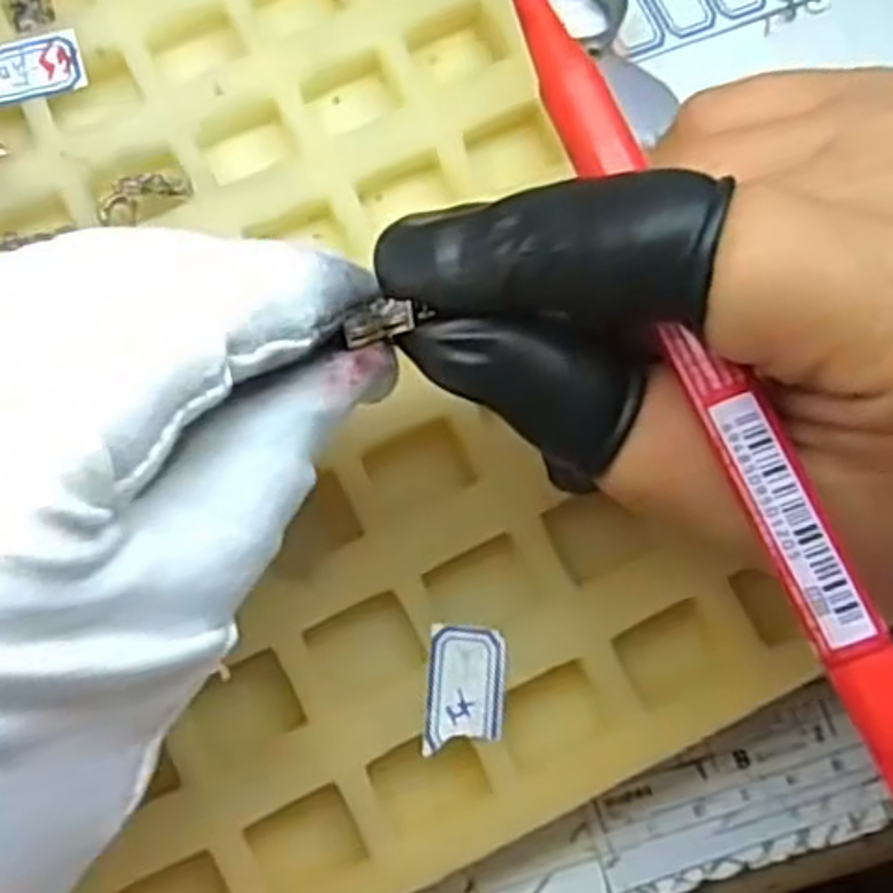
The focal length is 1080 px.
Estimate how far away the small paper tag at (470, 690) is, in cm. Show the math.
Opposite edges: (443, 626), (435, 754)
Physical span ≈ 2.4 cm
Span in the image = sqrt((443 - 435)^2 + (754 - 626)^2) = 128 px
Depth = focal length * physical span / span in the image = 1080 * 2.4 / 128 = 20.2 cm
